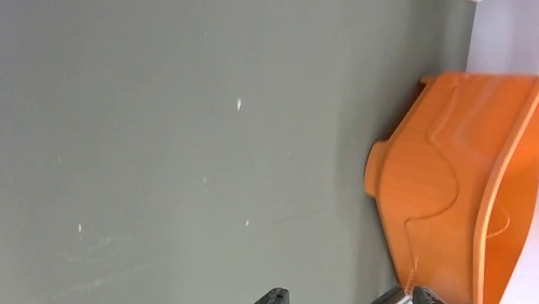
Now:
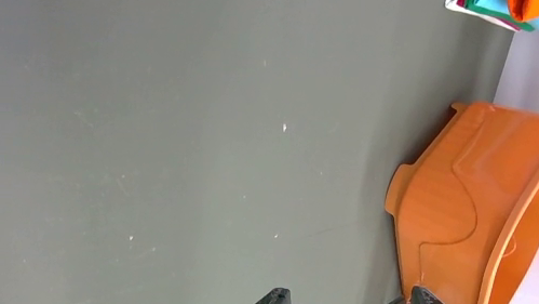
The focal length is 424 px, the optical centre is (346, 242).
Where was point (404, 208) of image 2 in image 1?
[384, 185]
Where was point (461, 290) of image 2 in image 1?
[455, 264]
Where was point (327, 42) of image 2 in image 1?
[273, 13]
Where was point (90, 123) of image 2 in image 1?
[11, 101]
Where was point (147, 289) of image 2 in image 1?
[108, 284]
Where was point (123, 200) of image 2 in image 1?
[65, 186]
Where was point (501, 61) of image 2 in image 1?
[468, 33]
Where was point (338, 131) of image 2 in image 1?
[300, 108]
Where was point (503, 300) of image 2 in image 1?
[504, 276]
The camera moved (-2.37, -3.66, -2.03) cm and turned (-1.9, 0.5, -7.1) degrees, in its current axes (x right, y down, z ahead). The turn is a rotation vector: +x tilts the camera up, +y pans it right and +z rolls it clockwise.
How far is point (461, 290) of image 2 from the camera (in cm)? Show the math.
Same point in image 1: (455, 264)
Lens distortion: small
Corrected for the turn = (455, 264) rotated by (1.9, -0.5, 7.1) degrees = (448, 263)
Parallax in y = 263 - 290 = -27 px
Pixels from centre = 263 - 242 = 21 px
Depth = (focal length * move down - pixels from centre * move ahead) / parallax = (424 * (-3.66) - 21 * (-2.03)) / (-27) = (-1551.84 - (-42.63)) / (-27) = -1509.21 / (-27) = 55.9 cm
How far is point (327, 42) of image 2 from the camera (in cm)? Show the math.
Same point in image 1: (273, 13)
Lens distortion: small
Corrected for the turn = (273, 13) rotated by (1.9, -0.5, 7.1) degrees = (298, -13)
Parallax in y = -13 - 42 = -55 px
Pixels from centre = -13 - 242 = -255 px
Depth = (focal length * move down - pixels from centre * move ahead) / parallax = (424 * (-3.66) - (-255) * (-2.03)) / (-55) = (-1551.84 - 517.65) / (-55) = -2069.49 / (-55) = 37.6 cm
